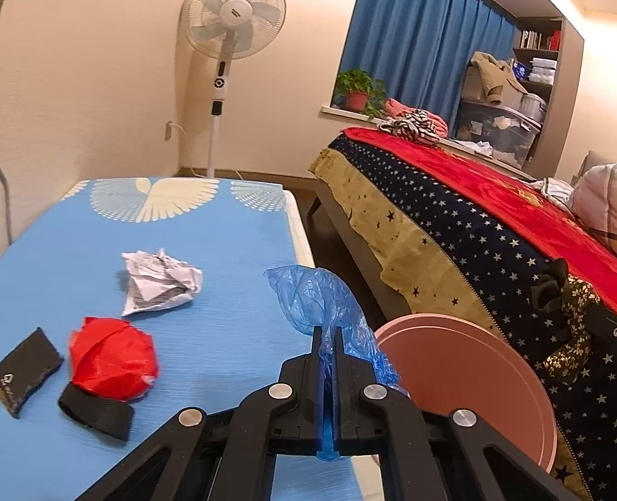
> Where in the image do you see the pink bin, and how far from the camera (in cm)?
469,369, 31.8 cm
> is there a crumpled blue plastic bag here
yes
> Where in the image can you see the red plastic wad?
113,359
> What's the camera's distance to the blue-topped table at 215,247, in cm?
36.1 cm
